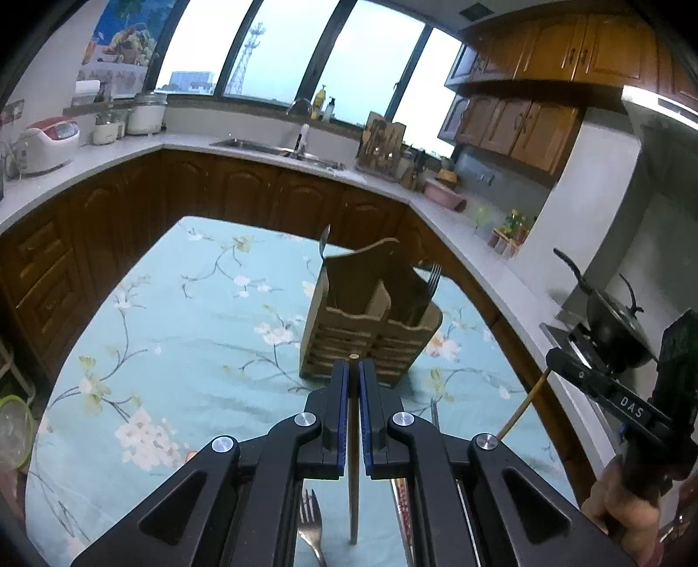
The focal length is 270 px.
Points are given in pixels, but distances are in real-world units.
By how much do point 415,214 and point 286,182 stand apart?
742mm

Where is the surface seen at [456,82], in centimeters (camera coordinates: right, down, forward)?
(89.5, -178.5, 161.8)

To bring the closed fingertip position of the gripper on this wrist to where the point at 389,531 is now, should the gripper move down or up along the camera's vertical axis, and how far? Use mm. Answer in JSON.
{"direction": "down", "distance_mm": 219}

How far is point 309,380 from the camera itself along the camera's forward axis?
1.234ft

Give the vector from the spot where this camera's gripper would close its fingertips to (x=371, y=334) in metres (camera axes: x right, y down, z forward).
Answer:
(0.029, 0.010, 0.206)

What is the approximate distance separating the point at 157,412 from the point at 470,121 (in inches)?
92.45

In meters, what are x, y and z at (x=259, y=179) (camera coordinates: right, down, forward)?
(-0.500, -0.666, 1.395)

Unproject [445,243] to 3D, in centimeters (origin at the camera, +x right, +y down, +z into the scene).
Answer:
(39.9, -22.6, 107.2)

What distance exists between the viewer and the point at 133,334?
310mm

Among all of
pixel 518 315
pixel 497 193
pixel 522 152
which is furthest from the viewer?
pixel 497 193

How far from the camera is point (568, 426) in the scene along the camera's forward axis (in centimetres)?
40.0

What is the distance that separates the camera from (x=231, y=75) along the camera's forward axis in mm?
1604

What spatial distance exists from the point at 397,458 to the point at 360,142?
220.2 cm

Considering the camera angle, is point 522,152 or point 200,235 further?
point 522,152

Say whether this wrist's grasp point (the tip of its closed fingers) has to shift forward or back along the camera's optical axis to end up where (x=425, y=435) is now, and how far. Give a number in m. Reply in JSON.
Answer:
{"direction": "back", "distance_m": 0.063}

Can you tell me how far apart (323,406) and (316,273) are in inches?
21.02

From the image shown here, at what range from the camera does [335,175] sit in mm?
1448

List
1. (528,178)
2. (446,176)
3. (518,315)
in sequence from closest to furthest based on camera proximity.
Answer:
(518,315) → (528,178) → (446,176)

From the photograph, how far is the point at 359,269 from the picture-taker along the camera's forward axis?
35.0cm

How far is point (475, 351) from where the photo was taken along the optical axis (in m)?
0.553

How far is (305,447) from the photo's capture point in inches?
2.74

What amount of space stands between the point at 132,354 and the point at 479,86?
2318 mm

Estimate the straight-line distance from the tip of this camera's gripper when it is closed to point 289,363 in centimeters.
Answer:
27.8

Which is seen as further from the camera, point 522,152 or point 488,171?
point 488,171

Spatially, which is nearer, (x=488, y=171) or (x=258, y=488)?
(x=258, y=488)

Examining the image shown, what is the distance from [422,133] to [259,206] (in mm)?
1718

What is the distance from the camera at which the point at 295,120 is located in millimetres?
1793
